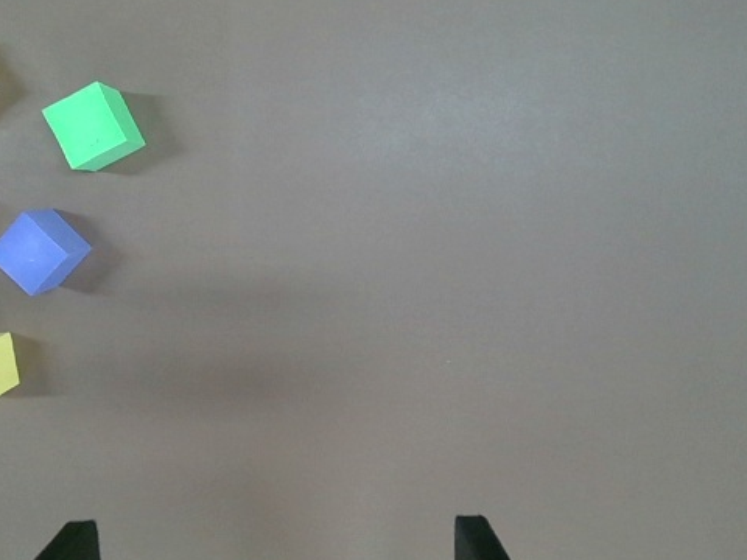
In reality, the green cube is 7.3 cm wide.
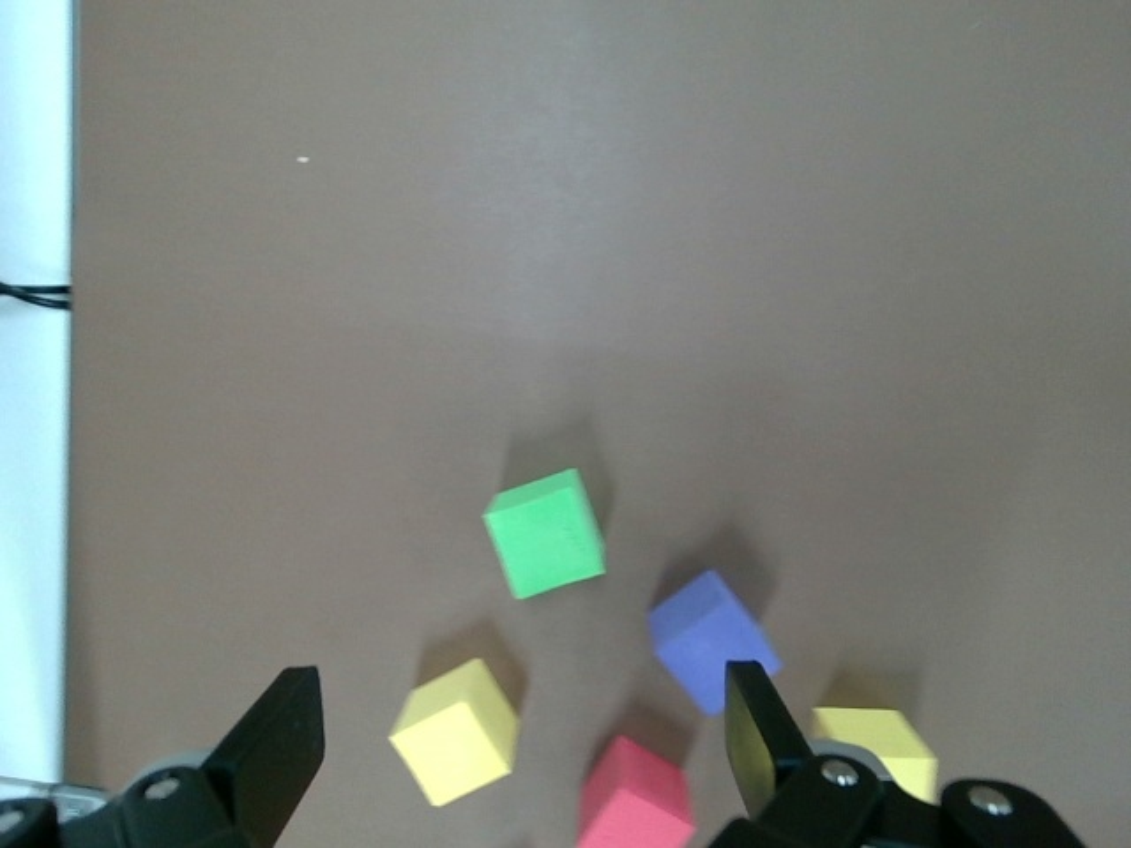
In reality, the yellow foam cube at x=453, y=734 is 8.6 cm wide.
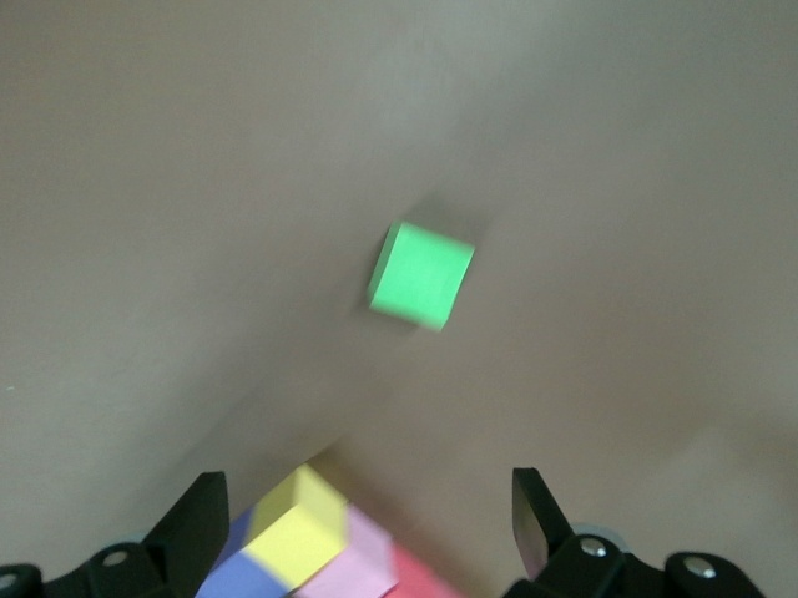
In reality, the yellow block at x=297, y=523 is 8.7 cm wide.
